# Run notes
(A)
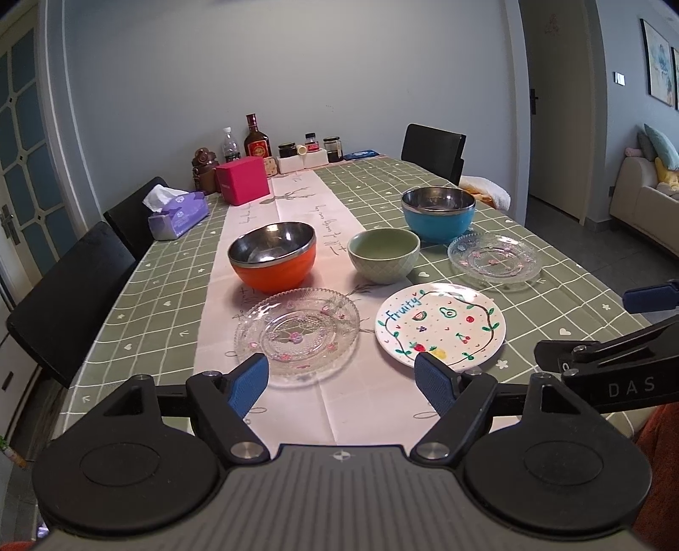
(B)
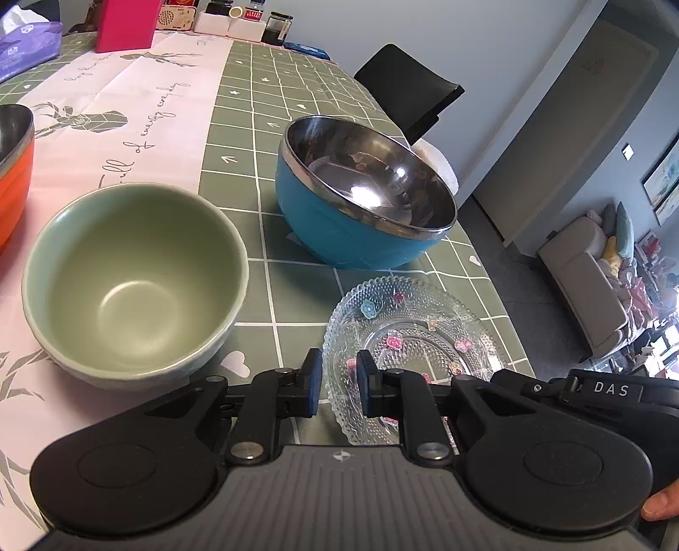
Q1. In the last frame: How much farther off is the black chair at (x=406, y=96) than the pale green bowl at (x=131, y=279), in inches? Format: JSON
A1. {"value_in": 15.4}

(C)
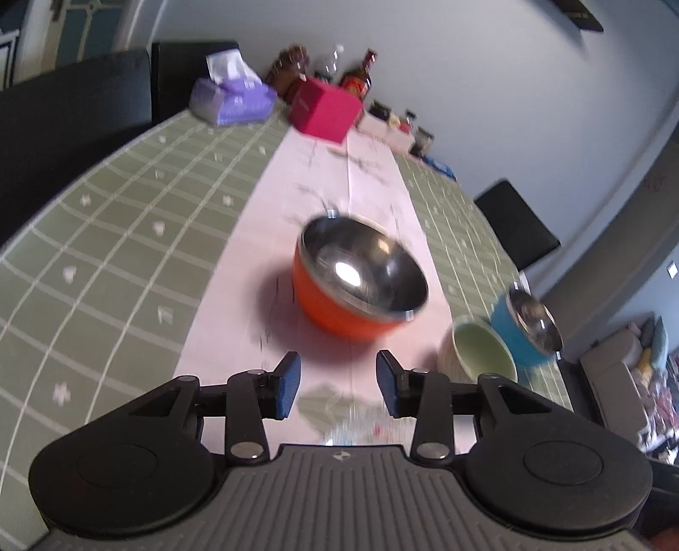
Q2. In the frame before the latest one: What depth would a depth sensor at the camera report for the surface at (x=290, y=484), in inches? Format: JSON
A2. {"value_in": 2.0}

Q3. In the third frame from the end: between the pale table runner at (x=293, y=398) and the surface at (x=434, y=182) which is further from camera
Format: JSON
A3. {"value": "surface at (x=434, y=182)"}

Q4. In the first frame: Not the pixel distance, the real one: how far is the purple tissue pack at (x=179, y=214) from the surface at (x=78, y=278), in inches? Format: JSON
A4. {"value_in": 12.9}

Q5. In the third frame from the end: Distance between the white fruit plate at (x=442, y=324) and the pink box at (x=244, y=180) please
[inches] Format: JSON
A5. {"value_in": 28.3}

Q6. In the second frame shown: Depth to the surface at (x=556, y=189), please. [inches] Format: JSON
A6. {"value_in": 70.4}

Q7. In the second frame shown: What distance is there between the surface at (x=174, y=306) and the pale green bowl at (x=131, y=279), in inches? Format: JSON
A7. {"value_in": 1.1}

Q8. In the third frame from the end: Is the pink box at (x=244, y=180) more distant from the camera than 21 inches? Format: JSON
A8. {"value": true}

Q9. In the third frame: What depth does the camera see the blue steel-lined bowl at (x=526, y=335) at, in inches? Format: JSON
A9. {"value_in": 13.5}

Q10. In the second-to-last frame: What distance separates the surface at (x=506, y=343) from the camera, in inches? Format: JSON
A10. {"value_in": 9.9}

